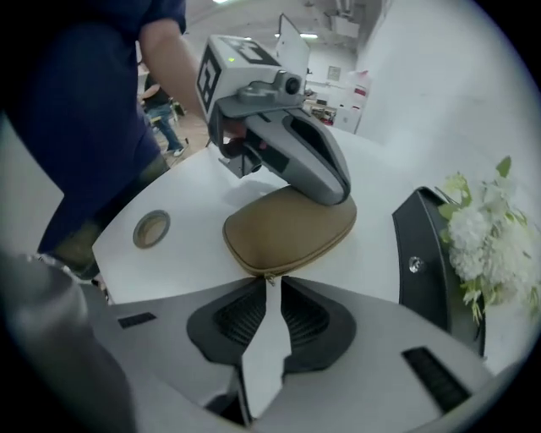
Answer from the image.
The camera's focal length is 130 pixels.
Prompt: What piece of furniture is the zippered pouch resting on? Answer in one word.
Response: Table

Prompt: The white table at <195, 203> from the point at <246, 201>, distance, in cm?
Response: 8.1 cm

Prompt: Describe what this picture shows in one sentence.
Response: Two grippers, one of them held by a person in dark blue clothing, are at a brown zippered case on a white table, with a round ring-like object, a black box and white flowers nearby.

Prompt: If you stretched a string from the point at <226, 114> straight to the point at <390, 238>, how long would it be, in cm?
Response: 26.7 cm

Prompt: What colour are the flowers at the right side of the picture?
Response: The flowers are white.

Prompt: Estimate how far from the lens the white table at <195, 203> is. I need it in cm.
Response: 18.3 cm

